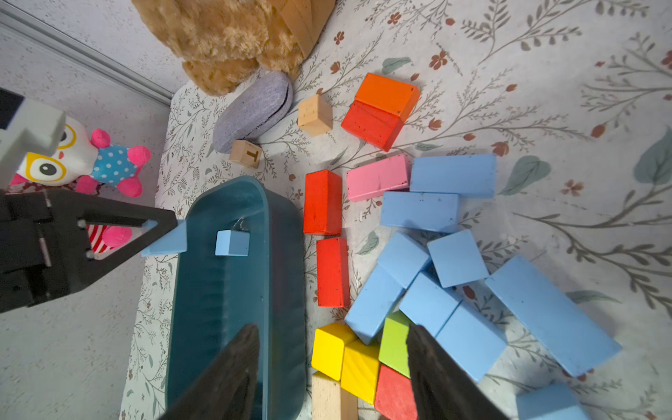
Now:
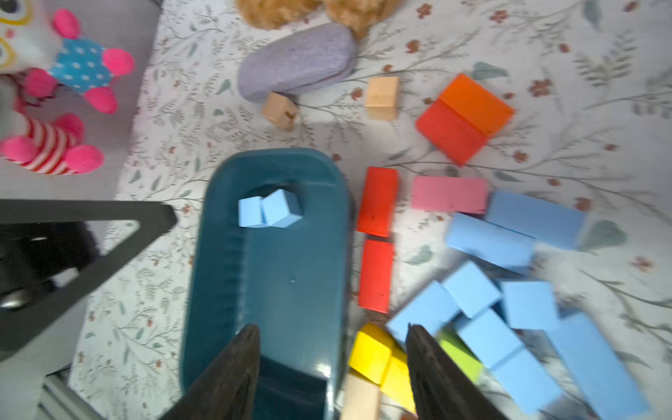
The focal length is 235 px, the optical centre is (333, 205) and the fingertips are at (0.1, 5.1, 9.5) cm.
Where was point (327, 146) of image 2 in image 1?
[284, 170]
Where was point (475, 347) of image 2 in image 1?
[415, 317]
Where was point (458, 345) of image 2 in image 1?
[403, 320]
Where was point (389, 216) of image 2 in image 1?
[335, 213]
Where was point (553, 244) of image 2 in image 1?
[477, 195]
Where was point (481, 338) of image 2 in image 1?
[419, 306]
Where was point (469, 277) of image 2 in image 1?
[399, 249]
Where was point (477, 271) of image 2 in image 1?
[404, 240]
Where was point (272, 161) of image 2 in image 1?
[228, 195]
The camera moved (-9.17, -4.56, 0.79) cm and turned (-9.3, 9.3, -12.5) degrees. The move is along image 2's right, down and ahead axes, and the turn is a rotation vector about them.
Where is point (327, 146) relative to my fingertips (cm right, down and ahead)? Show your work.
Same point in image 1: (284, 170)
Lens distortion: small
With the camera's turn undone = (284, 170) rotated by (9.3, -9.3, 12.5) degrees = (254, 112)
Disparity in x = 254 − 327 = -73 px
Pixels from centre = 254 − 333 = -79 px
Depth = (focal length × move right − pixels from centre × move ahead) / disparity = (235 × (-9.17) − (-79) × 0.79) / (-73) = (-2154.95 − (-62.41)) / (-73) = -2092.54 / (-73) = 28.7 cm
Right of the camera ≈ -0.7 cm
Down from the camera ≈ -6.7 cm
Offset = (right, down, depth) − fingertips = (-0.7, -6.7, 28.7) − (0.1, 5.1, 9.5) = (-0.8, -11.8, 19.2) cm
Would closing now pinch that exact spot? no
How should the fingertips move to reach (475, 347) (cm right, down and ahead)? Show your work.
Same point in image 1: (415, 317)
Lens distortion: small
With the camera's turn undone = (415, 317) rotated by (9.3, -9.3, 12.5) degrees = (351, 280)
Disparity in x = 351 − 475 = -124 px
Pixels from centre = 351 − 333 = 18 px
Depth = (focal length × move right − pixels from centre × move ahead) / disparity = (235 × (-9.17) − 18 × 0.79) / (-124) = (-2154.95 − 14.22) / (-124) = -2169.17 / (-124) = 17.5 cm
Right of the camera ≈ 10.6 cm
Down from the camera ≈ 9.9 cm
Offset = (right, down, depth) − fingertips = (10.6, 9.9, 17.5) − (0.1, 5.1, 9.5) = (10.5, 4.8, 8.0) cm
Would closing now pinch that exact spot? no
